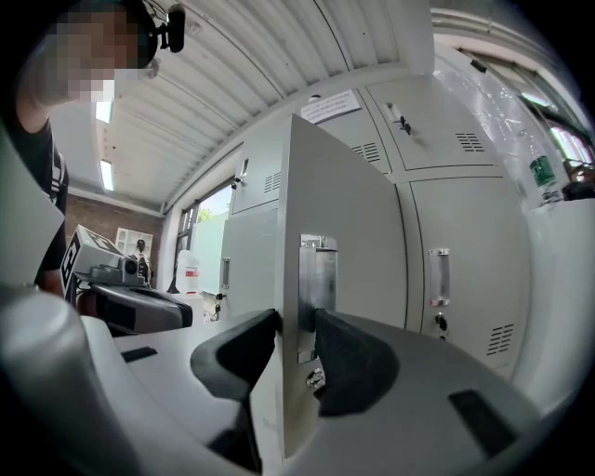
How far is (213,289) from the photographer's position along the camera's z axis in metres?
1.81

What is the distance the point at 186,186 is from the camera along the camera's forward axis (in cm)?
229.7

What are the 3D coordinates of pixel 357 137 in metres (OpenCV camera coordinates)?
(0.164, -0.280, 0.313)

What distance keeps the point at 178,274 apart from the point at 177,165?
6.903 ft

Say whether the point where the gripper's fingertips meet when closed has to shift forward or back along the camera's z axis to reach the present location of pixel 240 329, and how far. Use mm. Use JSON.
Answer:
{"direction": "back", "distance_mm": 42}

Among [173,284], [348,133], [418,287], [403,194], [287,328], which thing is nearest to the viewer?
[287,328]

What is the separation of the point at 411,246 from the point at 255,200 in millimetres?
464

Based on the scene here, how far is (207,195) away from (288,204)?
3026 mm

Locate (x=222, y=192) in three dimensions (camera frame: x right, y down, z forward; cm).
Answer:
(-125.5, -80.1, 214.9)

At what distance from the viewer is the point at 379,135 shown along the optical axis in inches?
11.11

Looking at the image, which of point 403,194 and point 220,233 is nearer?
point 403,194

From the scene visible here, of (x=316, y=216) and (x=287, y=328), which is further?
(x=316, y=216)

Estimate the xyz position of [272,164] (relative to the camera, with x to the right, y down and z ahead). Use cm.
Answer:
(-8.6, -27.2, 46.2)

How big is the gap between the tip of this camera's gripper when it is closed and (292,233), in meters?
0.06

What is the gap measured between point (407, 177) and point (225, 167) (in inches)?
87.56

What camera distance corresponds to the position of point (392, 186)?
23.4cm

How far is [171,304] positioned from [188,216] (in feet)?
12.61

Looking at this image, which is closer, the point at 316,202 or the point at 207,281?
the point at 316,202

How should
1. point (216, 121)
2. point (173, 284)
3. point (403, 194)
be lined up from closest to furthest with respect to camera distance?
point (403, 194)
point (216, 121)
point (173, 284)

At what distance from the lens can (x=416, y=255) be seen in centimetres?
21.5

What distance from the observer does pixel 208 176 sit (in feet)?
6.36

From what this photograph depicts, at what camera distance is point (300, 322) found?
10.2 centimetres

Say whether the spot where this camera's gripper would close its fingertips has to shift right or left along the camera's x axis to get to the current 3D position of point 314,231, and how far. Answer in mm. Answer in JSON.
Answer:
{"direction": "right", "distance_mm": 22}

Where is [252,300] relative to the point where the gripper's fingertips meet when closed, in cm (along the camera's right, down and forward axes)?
(-12.4, 12.6, 27.9)

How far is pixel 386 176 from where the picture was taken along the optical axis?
0.27 m

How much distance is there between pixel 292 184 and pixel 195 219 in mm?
3301

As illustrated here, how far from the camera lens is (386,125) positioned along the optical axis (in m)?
0.28
